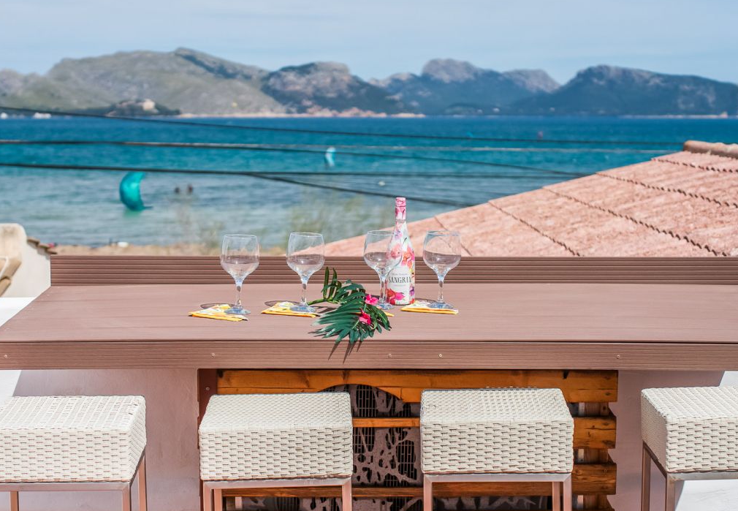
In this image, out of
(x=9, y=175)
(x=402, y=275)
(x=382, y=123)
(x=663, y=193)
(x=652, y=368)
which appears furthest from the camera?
(x=382, y=123)

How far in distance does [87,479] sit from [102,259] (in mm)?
850

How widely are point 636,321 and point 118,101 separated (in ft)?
201

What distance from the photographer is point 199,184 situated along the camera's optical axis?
36211 millimetres

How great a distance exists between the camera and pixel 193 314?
84.6 inches

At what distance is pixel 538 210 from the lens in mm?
7271

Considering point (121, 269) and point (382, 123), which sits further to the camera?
point (382, 123)

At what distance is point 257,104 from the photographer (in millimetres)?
67794

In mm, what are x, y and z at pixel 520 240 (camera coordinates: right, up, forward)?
(1003, 97, 6337)

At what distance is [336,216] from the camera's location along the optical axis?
2822cm

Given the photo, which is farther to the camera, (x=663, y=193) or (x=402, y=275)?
(x=663, y=193)

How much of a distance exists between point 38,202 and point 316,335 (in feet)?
115

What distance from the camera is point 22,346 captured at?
1.92 metres

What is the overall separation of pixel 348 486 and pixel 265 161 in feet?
134

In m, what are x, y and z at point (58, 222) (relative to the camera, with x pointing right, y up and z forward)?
(-10.60, 1.12, 32.84)

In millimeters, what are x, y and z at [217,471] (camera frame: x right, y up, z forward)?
(-307, -436, 1945)

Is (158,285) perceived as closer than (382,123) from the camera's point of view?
Yes

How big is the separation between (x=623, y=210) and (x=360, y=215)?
23951 mm

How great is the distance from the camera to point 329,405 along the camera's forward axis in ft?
6.79

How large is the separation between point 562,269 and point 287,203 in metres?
31.8

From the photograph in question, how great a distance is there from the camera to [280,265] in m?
2.68

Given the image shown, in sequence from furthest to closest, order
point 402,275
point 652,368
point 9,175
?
point 9,175
point 402,275
point 652,368

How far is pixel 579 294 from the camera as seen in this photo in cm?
245
